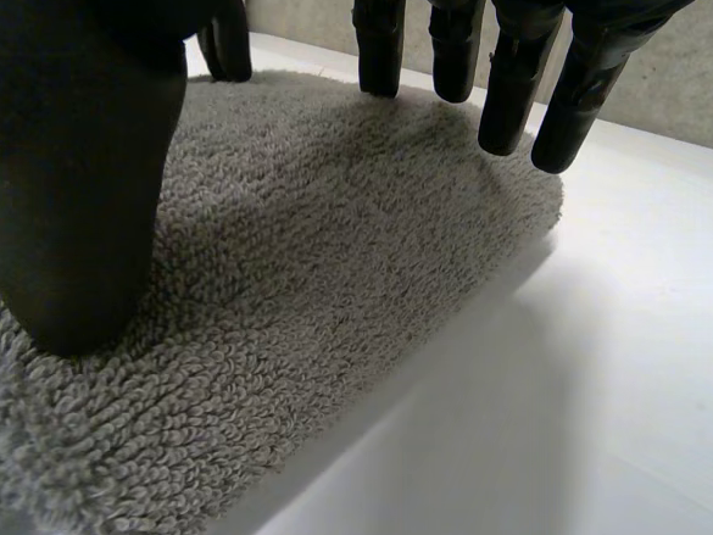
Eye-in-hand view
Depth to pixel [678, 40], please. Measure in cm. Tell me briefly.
Pixel [678, 40] sits 51.7 cm from the camera.
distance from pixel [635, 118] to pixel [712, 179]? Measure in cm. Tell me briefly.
The estimated distance from pixel [712, 179] to pixel [635, 118] is 17.8 cm.
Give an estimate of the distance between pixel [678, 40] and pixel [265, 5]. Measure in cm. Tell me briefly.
Straight-line distance, pixel [678, 40] to pixel [265, 5]: 65.6 cm.
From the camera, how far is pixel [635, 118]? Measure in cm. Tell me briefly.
Measured from the camera, pixel [635, 118] is 56.6 cm away.
